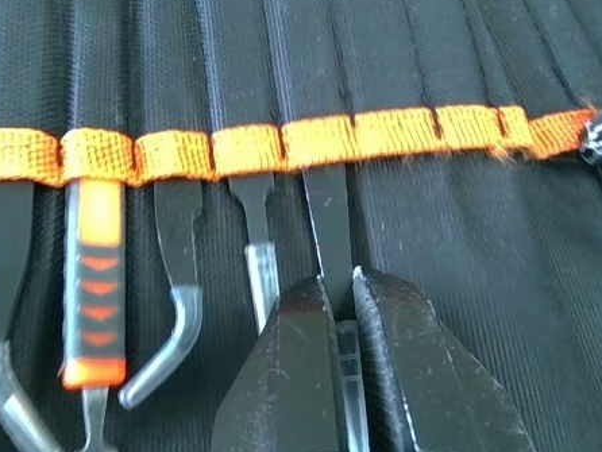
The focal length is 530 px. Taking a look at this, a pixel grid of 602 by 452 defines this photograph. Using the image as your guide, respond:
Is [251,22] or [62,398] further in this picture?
[251,22]

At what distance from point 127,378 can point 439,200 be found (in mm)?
67

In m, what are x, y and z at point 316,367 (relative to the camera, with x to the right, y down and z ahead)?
(0.002, 0.018, 0.067)

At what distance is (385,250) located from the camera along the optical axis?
4.02 inches

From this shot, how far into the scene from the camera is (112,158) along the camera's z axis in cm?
10.2

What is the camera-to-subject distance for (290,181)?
109 millimetres

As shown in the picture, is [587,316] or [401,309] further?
[587,316]

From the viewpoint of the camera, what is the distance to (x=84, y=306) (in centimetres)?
8.9

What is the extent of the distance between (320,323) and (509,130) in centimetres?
6.9

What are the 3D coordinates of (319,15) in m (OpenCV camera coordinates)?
(0.004, -0.047, 0.121)

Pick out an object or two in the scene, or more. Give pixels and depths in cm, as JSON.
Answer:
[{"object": "tweezer", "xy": [334, 232], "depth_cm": 10.2}]

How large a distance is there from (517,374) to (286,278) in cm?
4.6

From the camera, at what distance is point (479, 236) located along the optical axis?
0.347 ft

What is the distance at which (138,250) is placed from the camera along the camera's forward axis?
99 mm

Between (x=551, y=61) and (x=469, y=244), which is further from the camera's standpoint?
(x=551, y=61)

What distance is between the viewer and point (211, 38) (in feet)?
0.380

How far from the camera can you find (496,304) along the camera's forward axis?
0.101 m
